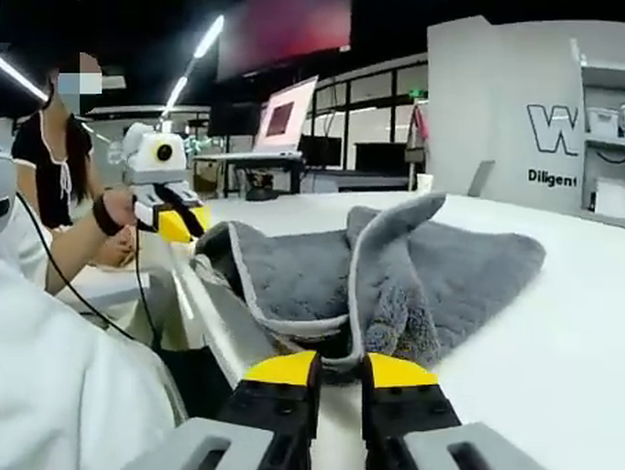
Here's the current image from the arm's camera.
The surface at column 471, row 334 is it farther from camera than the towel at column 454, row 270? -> no
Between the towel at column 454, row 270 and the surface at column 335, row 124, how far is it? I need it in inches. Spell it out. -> two hundred one inches
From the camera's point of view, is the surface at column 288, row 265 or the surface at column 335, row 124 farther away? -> the surface at column 335, row 124
